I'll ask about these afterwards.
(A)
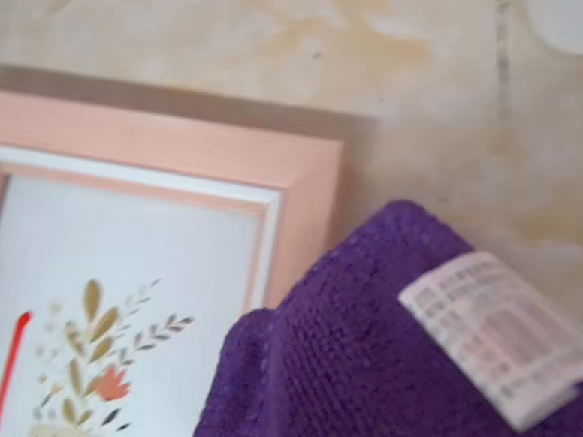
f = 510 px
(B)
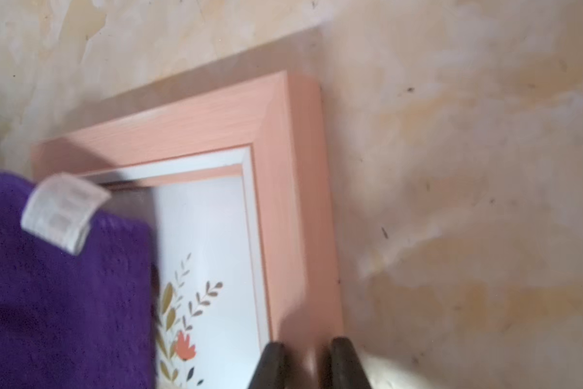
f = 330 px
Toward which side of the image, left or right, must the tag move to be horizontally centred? right
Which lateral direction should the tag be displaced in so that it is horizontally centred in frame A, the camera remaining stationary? left
